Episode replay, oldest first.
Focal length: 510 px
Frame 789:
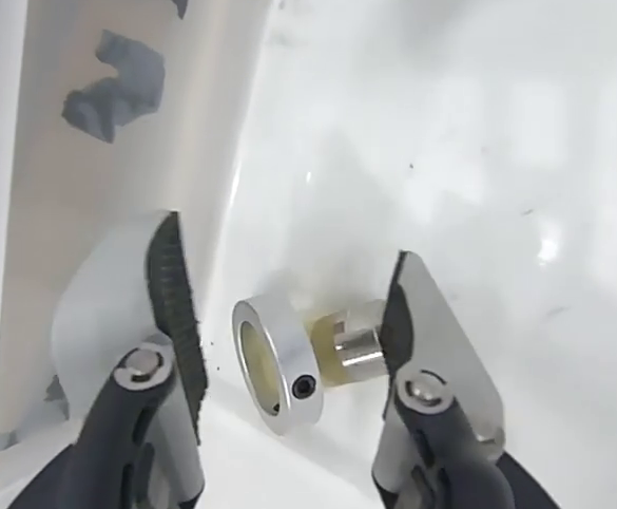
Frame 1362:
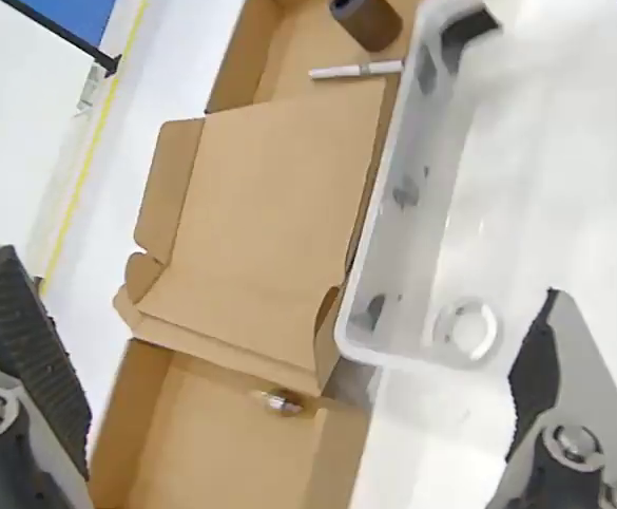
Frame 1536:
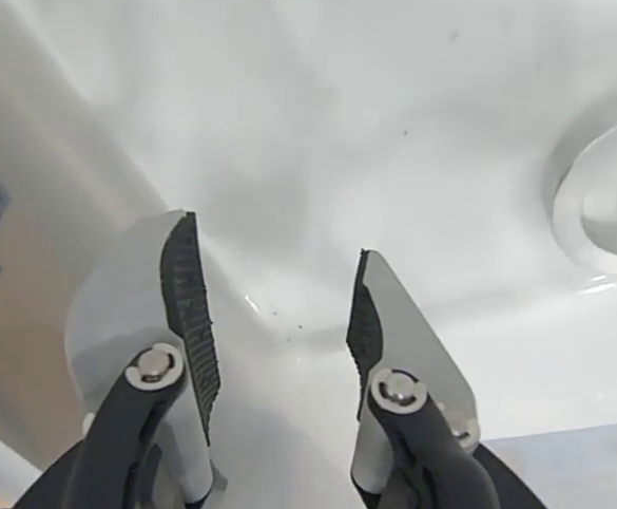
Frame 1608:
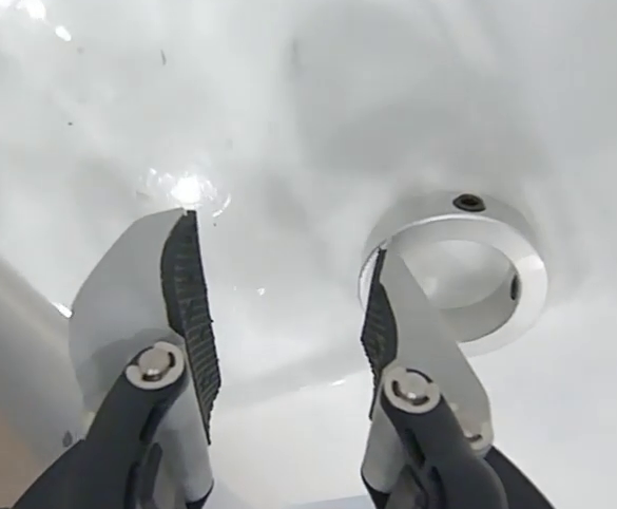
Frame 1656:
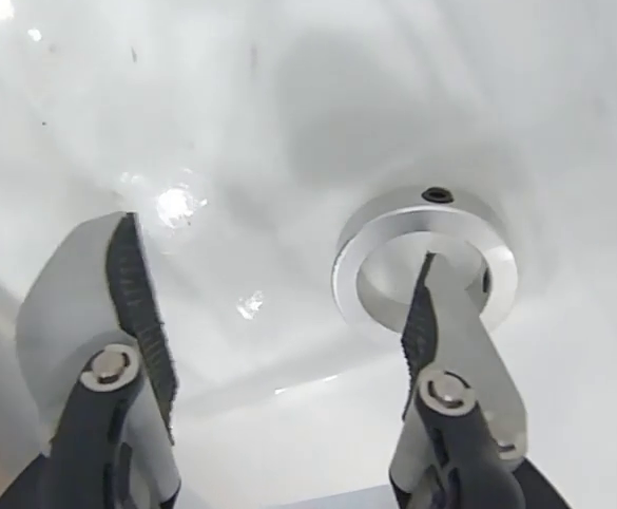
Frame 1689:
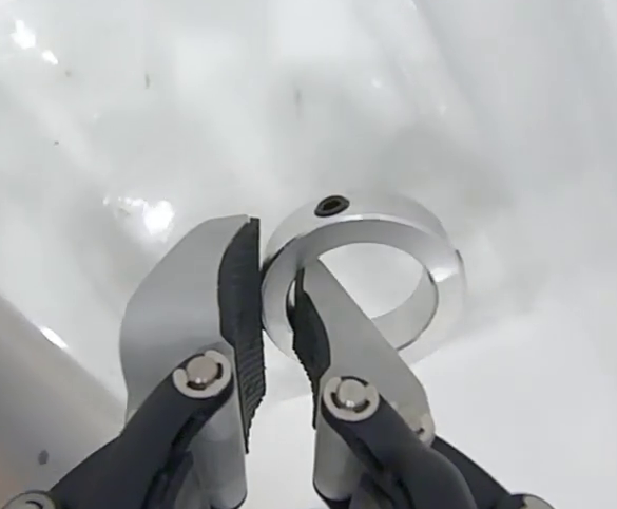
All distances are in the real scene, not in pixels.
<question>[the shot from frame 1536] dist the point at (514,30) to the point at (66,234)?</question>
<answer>about 12.3 cm</answer>
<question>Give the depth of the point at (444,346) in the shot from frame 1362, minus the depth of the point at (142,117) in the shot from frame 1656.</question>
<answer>26.6 cm</answer>
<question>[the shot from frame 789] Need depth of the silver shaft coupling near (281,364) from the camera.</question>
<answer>about 15.1 cm</answer>
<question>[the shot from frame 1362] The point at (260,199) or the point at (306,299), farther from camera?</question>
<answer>the point at (260,199)</answer>
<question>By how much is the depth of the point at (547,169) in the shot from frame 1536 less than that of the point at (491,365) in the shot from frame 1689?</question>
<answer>3.1 cm</answer>
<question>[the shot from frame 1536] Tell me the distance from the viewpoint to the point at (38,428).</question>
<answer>about 10.8 cm</answer>
